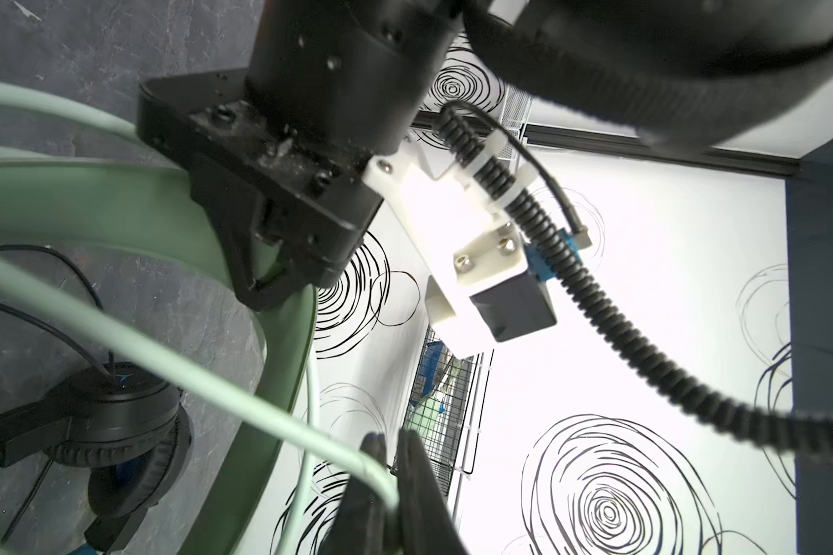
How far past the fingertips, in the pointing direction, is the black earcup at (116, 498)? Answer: 5.0 inches.
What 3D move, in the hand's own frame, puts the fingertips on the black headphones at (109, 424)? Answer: 9.1 inches left, 6.0 inches down, 5.0 inches forward.
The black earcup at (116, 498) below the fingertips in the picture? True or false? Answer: True.
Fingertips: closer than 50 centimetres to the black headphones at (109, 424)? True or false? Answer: True.
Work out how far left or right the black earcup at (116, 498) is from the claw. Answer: 10.2 inches left.
